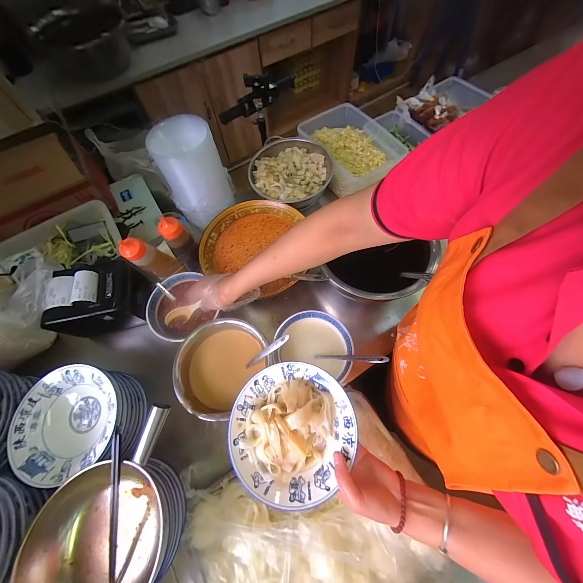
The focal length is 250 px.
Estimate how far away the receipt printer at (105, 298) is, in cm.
64.3
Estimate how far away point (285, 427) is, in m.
0.376
